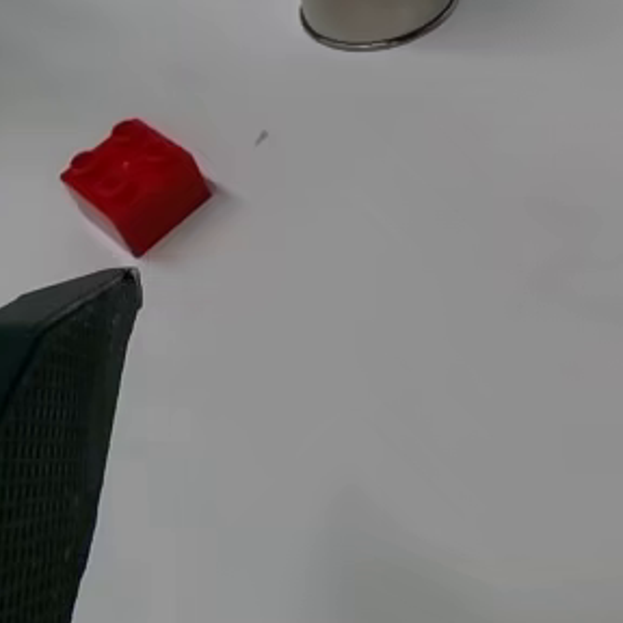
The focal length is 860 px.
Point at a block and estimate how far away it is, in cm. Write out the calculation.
Location: (137, 184)
Opposite edges: (92, 220), (180, 147)
Span in pixels = sqrt((180 - 92)**2 + (220 - 147)**2) = 114 px
True span ~ 3.3 cm
Distance = focal length * true span / span in pixels = 860 * 3.3 / 114 = 24.9 cm
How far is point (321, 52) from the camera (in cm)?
29.3
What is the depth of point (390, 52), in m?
0.29
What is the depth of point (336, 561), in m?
0.17
